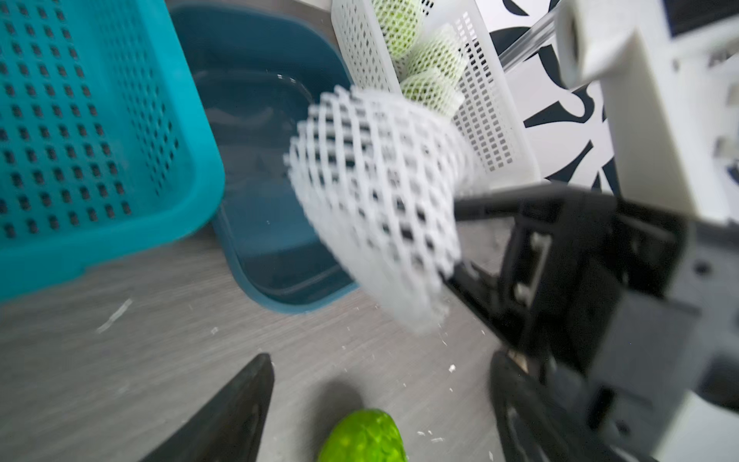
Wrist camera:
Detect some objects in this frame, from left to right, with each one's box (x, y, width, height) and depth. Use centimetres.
green fruit in net: [318, 410, 89, 52]; 19.9 cm
white plastic basket: [331, 0, 210, 197]; 42.2 cm
green fruit in net: [400, 68, 64, 51]; 32.3 cm
green fruit in net: [406, 24, 62, 60]; 36.0 cm

